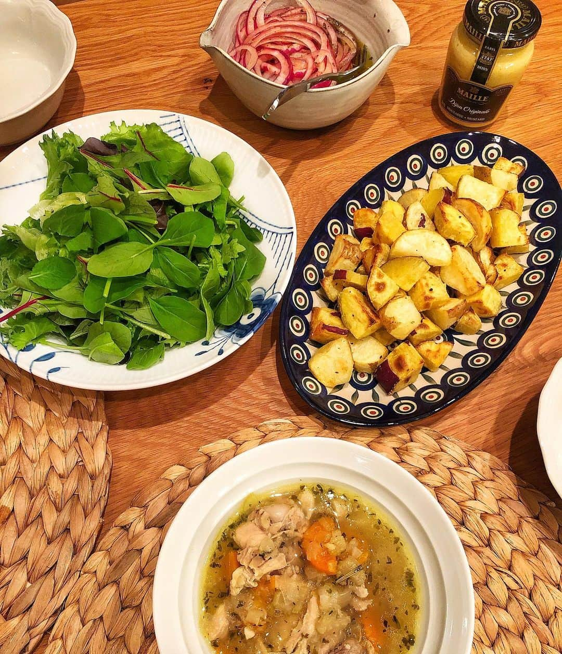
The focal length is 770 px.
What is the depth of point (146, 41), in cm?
81.9
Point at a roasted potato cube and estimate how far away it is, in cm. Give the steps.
Location: (422, 246)
Edges: (394, 243), (451, 251)
Apparent span = sqrt((451 - 394)^2 + (251 - 243)^2) = 58 px
Real span: about 4.8 cm
Distance from the camera = focal length * real span / apparent span = 770 * 4.8 / 58 = 63.7 cm
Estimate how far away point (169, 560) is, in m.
0.544
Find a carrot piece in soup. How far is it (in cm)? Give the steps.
Location: (319, 545)
Edges: (317, 520), (323, 572)
Apparent span = sqrt((323 - 317)^2 + (572 - 520)^2) = 52 px
Real span: about 4.0 cm
Distance from the camera = focal length * real span / apparent span = 770 * 4.0 / 52 = 59.2 cm
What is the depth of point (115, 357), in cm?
60.5
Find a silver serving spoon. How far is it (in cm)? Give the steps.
Location: (314, 80)
Edges: (262, 117), (366, 58)
Apparent span = sqrt((366 - 262)^2 + (117 - 58)^2) = 120 px
Real span: about 10.4 cm
Distance from the camera = focal length * real span / apparent span = 770 * 10.4 / 120 = 66.7 cm
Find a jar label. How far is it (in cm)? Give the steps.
Location: (471, 99)
Edges: (442, 91), (500, 106)
Apparent span = sqrt((500 - 442)^2 + (106 - 91)^2) = 60 px
Real span: about 5.6 cm
Distance from the camera = focal length * real span / apparent span = 770 * 5.6 / 60 = 71.9 cm
